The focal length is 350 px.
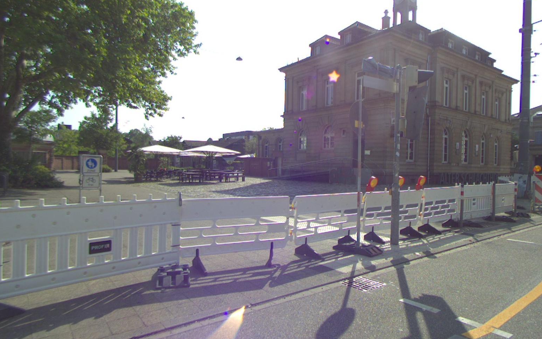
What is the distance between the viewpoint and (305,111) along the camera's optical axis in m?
30.7

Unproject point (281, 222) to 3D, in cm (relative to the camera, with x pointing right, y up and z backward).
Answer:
(29, -136, -925)

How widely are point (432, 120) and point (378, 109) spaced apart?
17.9 ft

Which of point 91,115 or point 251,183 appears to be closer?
point 251,183

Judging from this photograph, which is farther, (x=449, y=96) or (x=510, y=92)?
(x=510, y=92)

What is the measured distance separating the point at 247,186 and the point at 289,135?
11.3 m

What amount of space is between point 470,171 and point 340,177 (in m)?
12.1

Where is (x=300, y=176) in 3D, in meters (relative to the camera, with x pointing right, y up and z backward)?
(2.63, -0.59, -30.94)

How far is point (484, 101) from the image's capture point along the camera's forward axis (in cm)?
3130

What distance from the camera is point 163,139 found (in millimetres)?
56493

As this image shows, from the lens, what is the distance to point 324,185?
22763 mm

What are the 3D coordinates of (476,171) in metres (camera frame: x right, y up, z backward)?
(17.39, -0.17, -29.01)

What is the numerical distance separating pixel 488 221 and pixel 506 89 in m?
31.2

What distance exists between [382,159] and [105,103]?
862 inches

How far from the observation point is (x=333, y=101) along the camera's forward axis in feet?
92.4

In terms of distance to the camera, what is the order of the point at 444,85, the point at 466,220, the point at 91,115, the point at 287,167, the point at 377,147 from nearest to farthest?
the point at 466,220, the point at 377,147, the point at 444,85, the point at 287,167, the point at 91,115

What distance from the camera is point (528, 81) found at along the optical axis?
17.5 metres

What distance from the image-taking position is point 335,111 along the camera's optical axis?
2773 centimetres

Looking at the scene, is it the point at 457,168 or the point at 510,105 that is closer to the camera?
the point at 457,168

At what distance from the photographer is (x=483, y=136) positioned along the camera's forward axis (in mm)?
30561

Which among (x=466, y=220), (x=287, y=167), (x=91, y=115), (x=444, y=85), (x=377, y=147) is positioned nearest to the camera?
(x=466, y=220)

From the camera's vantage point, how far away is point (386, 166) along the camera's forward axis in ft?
78.3

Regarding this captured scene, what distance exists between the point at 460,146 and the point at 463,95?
166 inches
